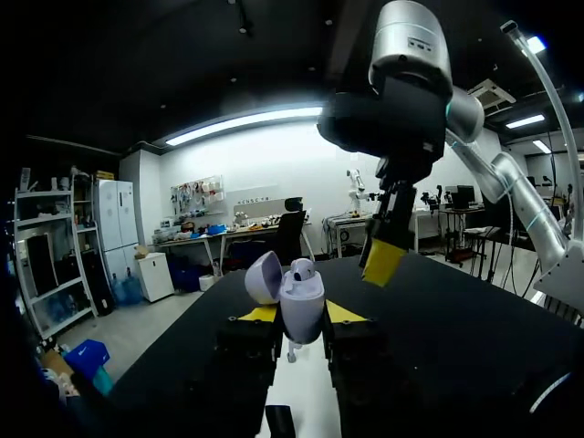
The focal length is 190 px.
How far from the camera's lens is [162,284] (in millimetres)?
2040

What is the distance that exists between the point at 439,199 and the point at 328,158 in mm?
1989

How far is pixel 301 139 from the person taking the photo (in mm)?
2998

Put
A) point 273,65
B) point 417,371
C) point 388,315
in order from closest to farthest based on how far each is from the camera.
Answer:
point 417,371, point 388,315, point 273,65

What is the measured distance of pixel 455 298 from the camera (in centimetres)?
27.5

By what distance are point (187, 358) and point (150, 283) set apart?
2538 millimetres

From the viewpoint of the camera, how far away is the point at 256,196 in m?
3.03

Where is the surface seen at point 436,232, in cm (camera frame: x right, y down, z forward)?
(261.3, 5.0, 319.5)

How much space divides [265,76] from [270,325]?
330.2cm

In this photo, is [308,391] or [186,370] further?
[186,370]

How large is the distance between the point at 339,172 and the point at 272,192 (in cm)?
115.0

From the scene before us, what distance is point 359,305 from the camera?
0.35 m

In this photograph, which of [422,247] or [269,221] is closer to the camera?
[269,221]

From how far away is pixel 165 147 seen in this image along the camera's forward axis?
2.85m

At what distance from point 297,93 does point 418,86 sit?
3124 millimetres

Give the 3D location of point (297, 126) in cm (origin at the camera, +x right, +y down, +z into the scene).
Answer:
(-14.3, -178.4, 298.7)

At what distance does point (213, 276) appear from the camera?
2.40 m

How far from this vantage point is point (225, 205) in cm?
302.8

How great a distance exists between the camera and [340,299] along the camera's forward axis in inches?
15.11

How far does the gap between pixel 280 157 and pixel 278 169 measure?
0.21 m

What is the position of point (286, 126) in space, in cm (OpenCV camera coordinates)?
(-33.3, -179.0, 298.6)

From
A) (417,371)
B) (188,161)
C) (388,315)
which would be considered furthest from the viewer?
(188,161)

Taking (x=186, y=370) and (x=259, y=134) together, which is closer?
(x=186, y=370)
